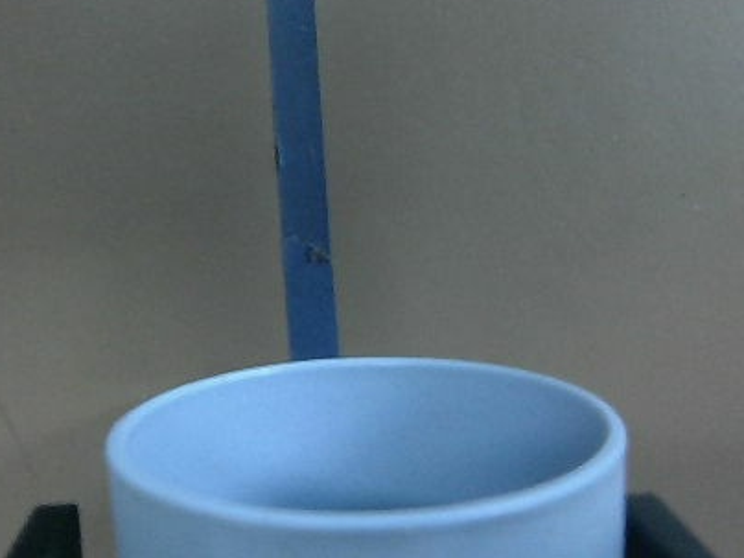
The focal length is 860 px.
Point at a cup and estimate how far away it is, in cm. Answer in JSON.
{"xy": [306, 549], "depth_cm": 11.5}
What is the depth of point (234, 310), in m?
0.177
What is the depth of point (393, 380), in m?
0.171
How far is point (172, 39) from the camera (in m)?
0.178
